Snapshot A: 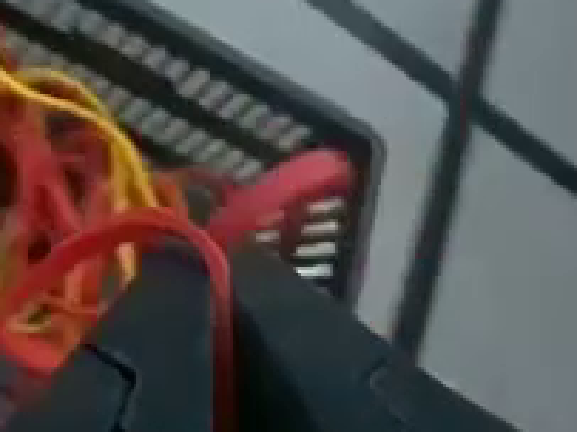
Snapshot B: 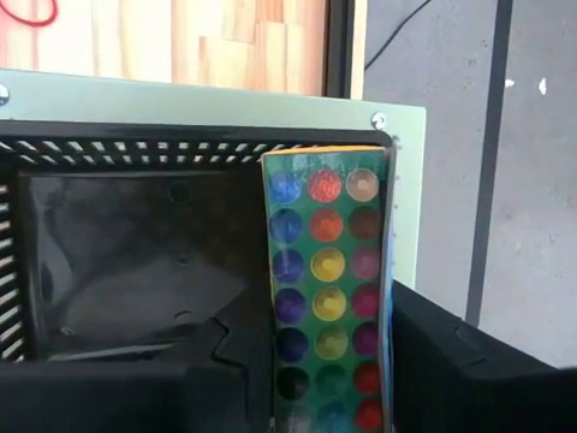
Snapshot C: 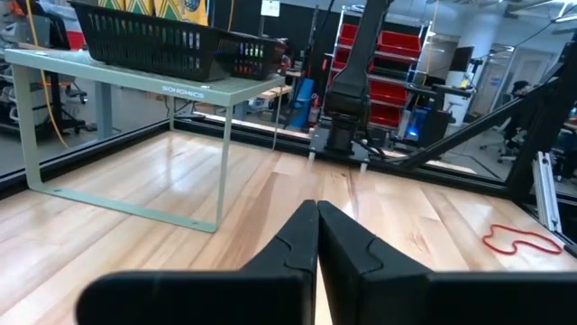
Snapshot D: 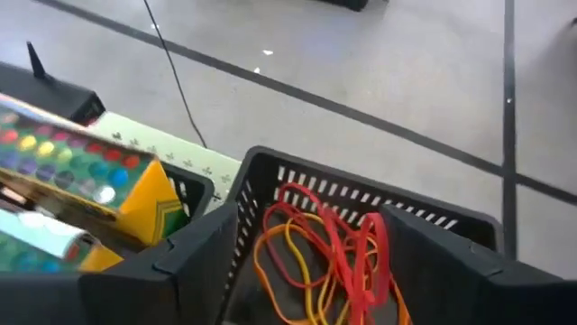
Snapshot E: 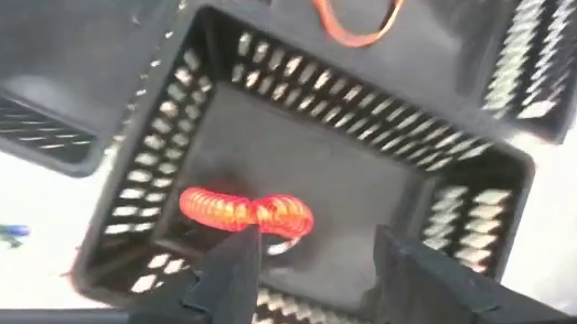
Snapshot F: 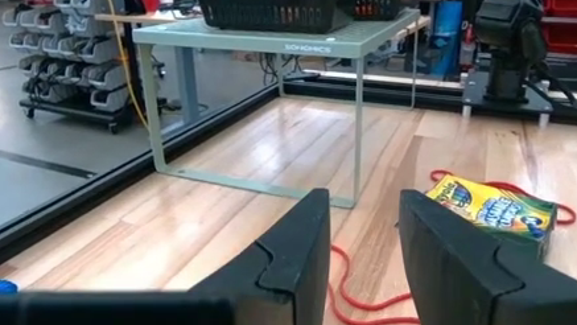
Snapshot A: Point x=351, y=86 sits 169 cm from the camera.
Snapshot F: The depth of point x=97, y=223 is 39 cm.
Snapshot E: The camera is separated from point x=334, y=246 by 18 cm.
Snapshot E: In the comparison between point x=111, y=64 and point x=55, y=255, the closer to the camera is point x=111, y=64.
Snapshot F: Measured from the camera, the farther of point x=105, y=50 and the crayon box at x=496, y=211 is point x=105, y=50.
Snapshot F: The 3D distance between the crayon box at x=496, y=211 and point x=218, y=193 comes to 26 cm.
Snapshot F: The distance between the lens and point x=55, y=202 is 40 cm.
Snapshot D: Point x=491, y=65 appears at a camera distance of 187 cm.
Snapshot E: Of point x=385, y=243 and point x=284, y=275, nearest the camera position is point x=385, y=243.
